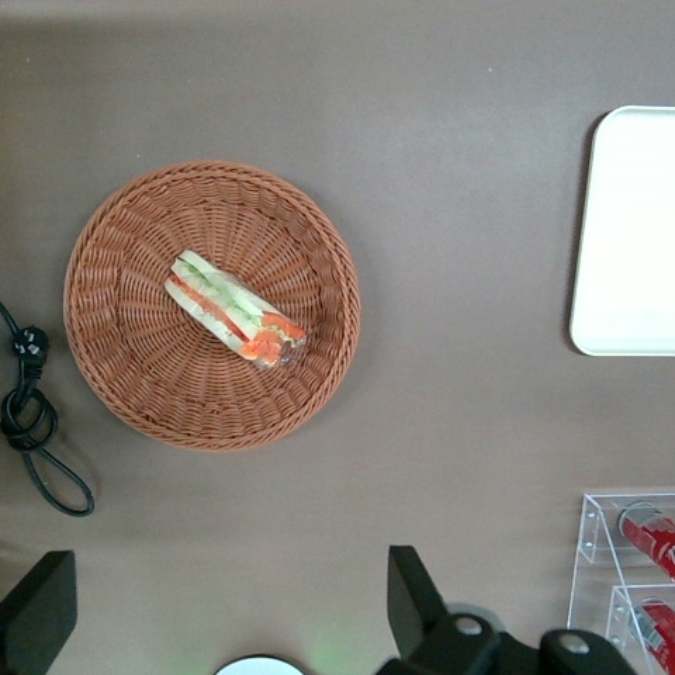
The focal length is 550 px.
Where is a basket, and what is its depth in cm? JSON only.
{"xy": [173, 383], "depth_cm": 58.5}
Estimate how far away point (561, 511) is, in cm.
66.0
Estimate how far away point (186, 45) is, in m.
0.543
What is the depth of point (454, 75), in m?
0.557
